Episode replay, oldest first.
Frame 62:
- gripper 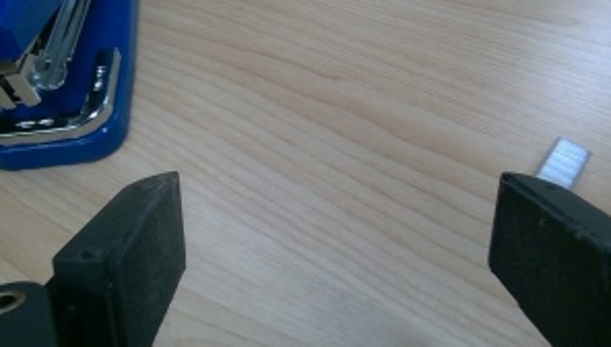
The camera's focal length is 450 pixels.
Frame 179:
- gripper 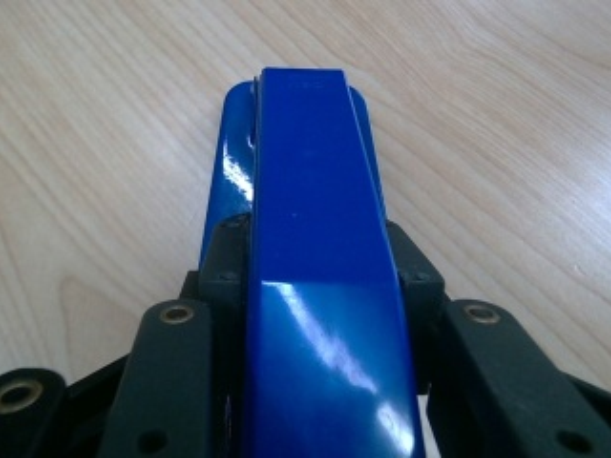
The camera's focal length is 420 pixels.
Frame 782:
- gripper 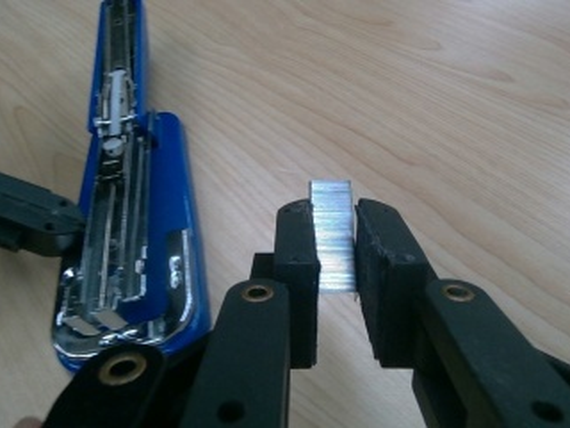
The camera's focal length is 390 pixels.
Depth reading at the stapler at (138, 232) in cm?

15.4 centimeters

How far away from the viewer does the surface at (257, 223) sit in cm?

18.3 centimeters

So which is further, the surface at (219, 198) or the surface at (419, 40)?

The surface at (419, 40)

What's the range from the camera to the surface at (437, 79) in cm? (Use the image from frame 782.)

23.0 centimeters

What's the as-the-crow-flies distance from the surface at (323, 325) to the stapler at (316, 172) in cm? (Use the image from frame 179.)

3.4 centimeters

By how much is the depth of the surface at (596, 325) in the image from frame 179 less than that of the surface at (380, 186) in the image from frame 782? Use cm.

5.7 centimeters

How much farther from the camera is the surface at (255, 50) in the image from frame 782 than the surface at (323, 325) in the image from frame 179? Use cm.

19.5 centimeters

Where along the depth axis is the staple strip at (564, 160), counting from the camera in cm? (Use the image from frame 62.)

16.7 centimeters

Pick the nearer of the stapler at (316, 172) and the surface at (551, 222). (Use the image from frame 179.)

The stapler at (316, 172)

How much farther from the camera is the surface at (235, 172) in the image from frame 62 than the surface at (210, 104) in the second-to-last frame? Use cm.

2.9 centimeters

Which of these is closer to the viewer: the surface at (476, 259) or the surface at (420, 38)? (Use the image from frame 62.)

The surface at (476, 259)

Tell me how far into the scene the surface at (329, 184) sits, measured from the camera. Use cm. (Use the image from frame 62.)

17.3 centimeters

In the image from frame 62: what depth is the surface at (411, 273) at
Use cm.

15.1 centimeters

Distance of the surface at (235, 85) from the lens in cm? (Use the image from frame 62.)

20.6 centimeters

